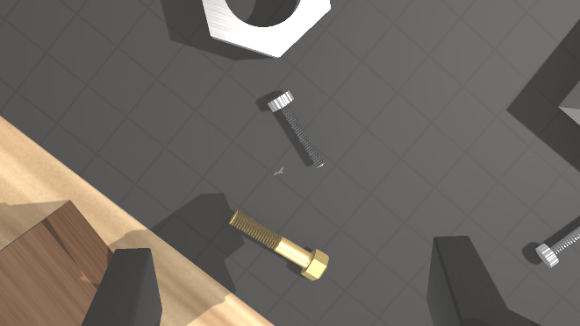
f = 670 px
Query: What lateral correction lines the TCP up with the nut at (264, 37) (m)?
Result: Left 0.006 m
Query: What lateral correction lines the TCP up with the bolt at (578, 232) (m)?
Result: Right 0.088 m
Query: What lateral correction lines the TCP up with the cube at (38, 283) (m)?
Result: Left 0.064 m
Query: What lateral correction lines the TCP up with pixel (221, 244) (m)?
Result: Left 0.020 m
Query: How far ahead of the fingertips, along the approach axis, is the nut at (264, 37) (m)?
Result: About 0.064 m
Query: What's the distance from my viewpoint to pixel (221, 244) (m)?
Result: About 0.201 m
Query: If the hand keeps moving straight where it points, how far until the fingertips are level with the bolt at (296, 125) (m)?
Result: About 0.066 m
